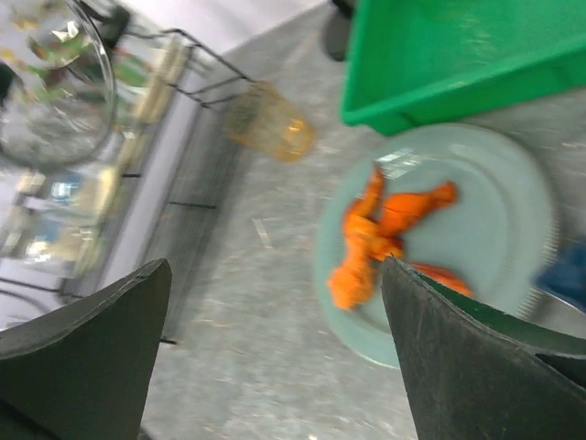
**If the image were cropped to keep only x >= width / 2, would the green tray at column 450, row 59 be cut out?**
no

**Which direction, left or right, would you tug the green tray at column 450, row 59 to get it farther from the middle of the image?**
right

